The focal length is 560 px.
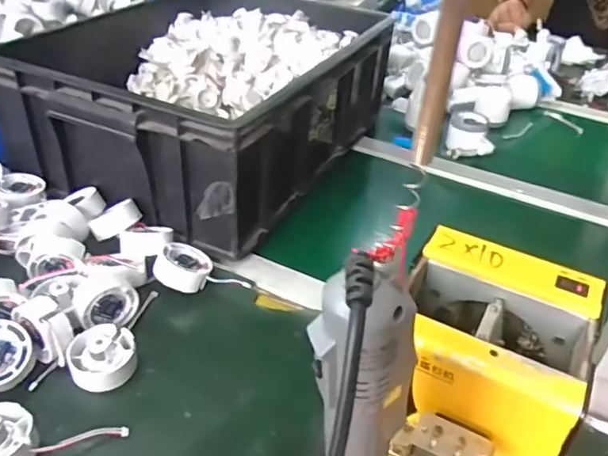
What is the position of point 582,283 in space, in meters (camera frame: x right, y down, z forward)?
(0.192, 0.038, 0.386)

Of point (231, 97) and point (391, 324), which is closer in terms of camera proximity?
point (391, 324)

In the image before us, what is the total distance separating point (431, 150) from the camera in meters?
0.19

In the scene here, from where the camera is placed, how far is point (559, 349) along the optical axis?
1.274 feet

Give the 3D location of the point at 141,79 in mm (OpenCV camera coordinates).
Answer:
(-235, -215, 807)

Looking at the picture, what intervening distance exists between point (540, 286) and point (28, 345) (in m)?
0.41

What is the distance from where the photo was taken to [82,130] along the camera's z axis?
631 millimetres

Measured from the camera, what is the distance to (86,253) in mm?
564

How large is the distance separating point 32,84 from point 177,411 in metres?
0.39

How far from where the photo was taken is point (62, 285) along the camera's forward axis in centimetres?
53.0

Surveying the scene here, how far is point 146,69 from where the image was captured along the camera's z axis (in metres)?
0.81

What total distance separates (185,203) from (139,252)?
0.07 m

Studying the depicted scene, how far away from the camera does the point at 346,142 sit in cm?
82.0

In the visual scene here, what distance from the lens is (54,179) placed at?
0.67 metres

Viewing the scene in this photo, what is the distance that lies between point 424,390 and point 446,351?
3.6 cm

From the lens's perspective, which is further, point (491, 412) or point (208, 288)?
point (208, 288)

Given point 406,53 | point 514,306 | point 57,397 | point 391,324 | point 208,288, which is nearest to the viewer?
point 391,324

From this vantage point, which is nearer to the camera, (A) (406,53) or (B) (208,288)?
(B) (208,288)

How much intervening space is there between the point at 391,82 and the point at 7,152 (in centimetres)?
64.0

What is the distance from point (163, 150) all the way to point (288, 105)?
0.14 meters

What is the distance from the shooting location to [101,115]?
55.6 centimetres

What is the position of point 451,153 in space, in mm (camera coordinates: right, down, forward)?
(221, -112, 834)

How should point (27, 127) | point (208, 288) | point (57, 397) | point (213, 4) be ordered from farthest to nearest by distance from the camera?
point (213, 4), point (27, 127), point (208, 288), point (57, 397)
